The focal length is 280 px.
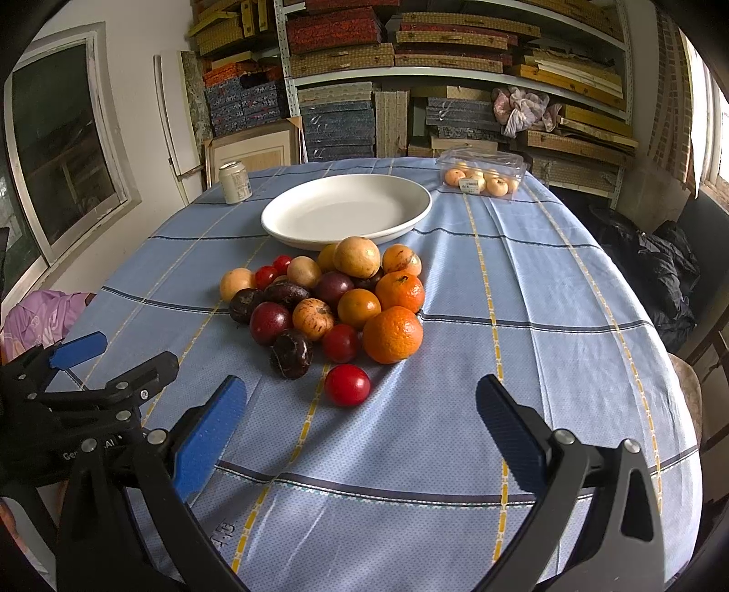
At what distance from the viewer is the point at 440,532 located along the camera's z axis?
124 mm

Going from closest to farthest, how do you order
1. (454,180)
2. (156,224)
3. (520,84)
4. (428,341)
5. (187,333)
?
(428,341) → (187,333) → (454,180) → (520,84) → (156,224)

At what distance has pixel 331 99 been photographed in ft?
3.87

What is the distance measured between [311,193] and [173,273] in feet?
0.91

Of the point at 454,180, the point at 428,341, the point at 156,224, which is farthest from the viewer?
the point at 156,224

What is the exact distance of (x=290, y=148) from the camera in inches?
50.64

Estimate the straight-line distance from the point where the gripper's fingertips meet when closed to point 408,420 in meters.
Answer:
0.09

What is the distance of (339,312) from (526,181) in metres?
0.57

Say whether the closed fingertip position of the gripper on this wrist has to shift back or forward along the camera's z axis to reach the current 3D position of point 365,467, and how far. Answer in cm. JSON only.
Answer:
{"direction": "forward", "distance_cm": 3.7}

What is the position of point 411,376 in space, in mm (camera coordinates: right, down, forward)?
(41, 62, 218)

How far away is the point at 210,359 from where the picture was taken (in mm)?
244

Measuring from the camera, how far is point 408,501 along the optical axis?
0.14m

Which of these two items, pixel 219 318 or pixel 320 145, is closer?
pixel 219 318

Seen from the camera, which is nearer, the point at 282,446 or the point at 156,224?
the point at 282,446

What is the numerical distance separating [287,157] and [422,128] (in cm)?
74.6

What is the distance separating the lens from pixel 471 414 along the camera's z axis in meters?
0.19

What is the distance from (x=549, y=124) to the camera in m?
0.90

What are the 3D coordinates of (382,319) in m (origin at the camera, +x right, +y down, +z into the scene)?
(0.017, 0.015, 0.212)

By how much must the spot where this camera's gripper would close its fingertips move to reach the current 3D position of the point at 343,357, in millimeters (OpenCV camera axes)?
(-14, 10, 94)

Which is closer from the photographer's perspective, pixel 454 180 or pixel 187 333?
pixel 187 333

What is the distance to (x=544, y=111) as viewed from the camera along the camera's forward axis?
90.1 centimetres

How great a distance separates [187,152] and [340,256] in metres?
1.66

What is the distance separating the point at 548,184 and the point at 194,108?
6.775ft

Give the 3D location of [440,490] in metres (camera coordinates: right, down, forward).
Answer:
(0.052, 0.125, 0.147)

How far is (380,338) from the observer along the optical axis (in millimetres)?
208

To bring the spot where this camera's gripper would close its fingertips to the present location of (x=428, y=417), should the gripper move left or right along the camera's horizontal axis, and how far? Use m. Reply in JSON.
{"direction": "right", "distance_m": 0.049}

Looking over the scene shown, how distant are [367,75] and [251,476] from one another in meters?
1.51
